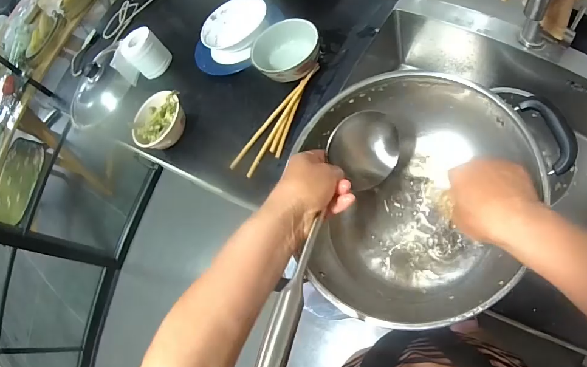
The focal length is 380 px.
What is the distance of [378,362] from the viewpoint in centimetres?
33.7

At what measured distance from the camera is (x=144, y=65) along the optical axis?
780 mm

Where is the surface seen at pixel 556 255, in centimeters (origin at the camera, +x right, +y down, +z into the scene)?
(19.4, 4.9, 22.6)

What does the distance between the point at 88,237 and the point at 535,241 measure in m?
1.905

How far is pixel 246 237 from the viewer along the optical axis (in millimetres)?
299

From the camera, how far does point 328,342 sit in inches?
47.17

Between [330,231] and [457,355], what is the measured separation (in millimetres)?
222

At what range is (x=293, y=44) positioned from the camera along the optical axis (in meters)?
0.646

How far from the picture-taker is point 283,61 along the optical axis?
672 mm

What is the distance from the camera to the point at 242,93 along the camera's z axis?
69.6 cm

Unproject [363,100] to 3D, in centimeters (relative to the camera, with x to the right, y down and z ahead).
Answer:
(7.7, -9.7, 42.6)

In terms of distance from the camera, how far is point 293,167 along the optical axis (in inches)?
13.78

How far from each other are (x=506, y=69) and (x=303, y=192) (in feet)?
2.105

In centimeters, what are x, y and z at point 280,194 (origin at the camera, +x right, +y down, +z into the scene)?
(-1.1, 0.9, 32.0)

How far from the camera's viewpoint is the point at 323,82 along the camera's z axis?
0.653 metres
